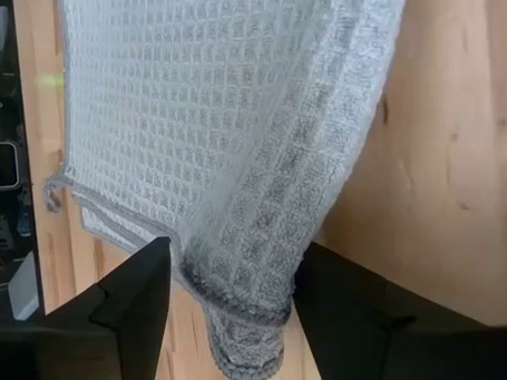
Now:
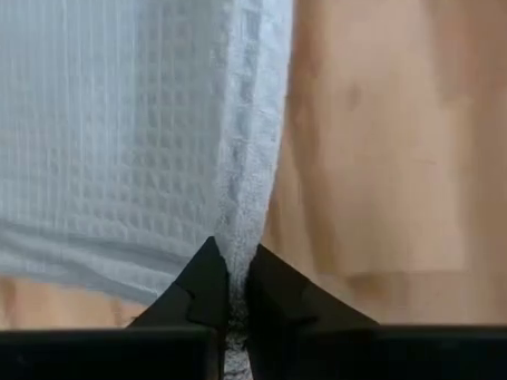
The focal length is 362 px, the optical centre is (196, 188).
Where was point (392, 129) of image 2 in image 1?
[419, 150]
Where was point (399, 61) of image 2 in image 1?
[434, 68]
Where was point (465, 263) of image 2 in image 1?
hidden
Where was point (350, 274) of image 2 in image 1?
hidden
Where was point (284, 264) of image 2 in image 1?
on the gripper
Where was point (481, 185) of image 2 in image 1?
out of view
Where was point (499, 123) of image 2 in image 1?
out of view
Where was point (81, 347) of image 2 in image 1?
on the gripper
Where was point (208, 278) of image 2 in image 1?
on the gripper
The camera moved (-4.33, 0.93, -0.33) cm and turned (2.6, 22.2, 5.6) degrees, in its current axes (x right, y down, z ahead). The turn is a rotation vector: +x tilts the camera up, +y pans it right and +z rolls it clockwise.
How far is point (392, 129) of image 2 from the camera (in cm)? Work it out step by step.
Same point in image 1: (419, 150)
Lens distortion: small
With the camera's turn undone = (419, 150) rotated by (-2.6, -22.2, -5.6) degrees = (253, 158)
Shift in x = 253 − 392 = -139 px
Pixels from centre = 253 − 196 = 57 px
Depth = (focal length × move right − pixels from centre × move ahead) ÷ shift = (362 × (-4.33) − 57 × (-0.33)) ÷ (-139) = (-1567.46 − (-18.81)) ÷ (-139) = -1548.65 ÷ (-139) = 11.1 cm
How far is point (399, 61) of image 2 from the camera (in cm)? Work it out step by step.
Same point in image 1: (434, 68)
Lens distortion: small
With the camera's turn undone = (434, 68) rotated by (-2.6, -22.2, -5.6) degrees = (256, 89)
Shift in x = 256 − 399 = -143 px
Pixels from centre = 256 − 196 = 60 px
Depth = (focal length × move right − pixels from centre × move ahead) ÷ shift = (362 × (-4.33) − 60 × (-0.33)) ÷ (-143) = (-1567.46 − (-19.8)) ÷ (-143) = -1547.66 ÷ (-143) = 10.8 cm
